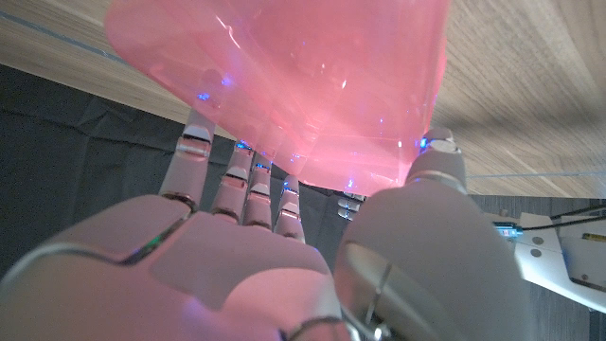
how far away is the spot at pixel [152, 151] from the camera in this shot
628 mm

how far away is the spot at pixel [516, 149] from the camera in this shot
340 mm

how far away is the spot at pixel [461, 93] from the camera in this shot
240 mm

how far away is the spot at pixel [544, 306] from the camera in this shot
1276 mm

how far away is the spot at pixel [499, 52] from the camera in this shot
182 mm

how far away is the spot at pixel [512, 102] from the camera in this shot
238 mm

